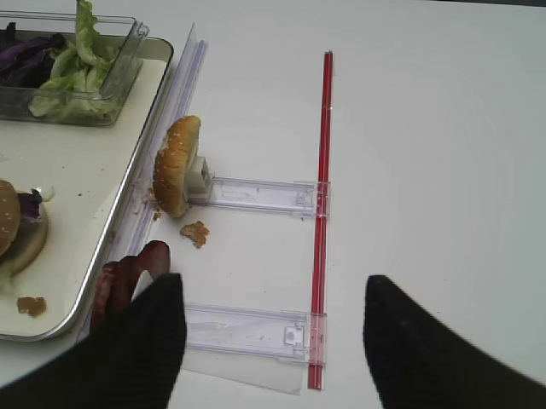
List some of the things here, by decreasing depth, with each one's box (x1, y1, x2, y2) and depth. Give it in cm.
green lettuce: [29, 0, 120, 121]; 46.4 cm
clear plastic container: [0, 11, 149, 126]; 46.3 cm
purple cabbage: [0, 23, 66, 88]; 45.5 cm
white tray: [0, 39, 172, 341]; 42.2 cm
clear plastic holder: [189, 176, 329, 218]; 40.2 cm
clear plastic holder: [107, 26, 206, 260]; 38.1 cm
brown food crumb: [180, 221, 209, 249]; 38.1 cm
bread bun: [0, 204, 49, 276]; 36.0 cm
purple cabbage: [18, 189, 43, 223]; 35.0 cm
burger: [0, 179, 48, 284]; 34.7 cm
green lettuce: [0, 259, 14, 293]; 34.2 cm
brown food crumb: [17, 297, 46, 318]; 33.7 cm
bread bun: [153, 116, 200, 217]; 33.6 cm
bread bun: [0, 179, 20, 256]; 33.3 cm
clear plastic holder: [185, 303, 325, 365]; 32.7 cm
red strip: [308, 51, 333, 390]; 31.0 cm
dark red sausage: [90, 240, 171, 332]; 29.6 cm

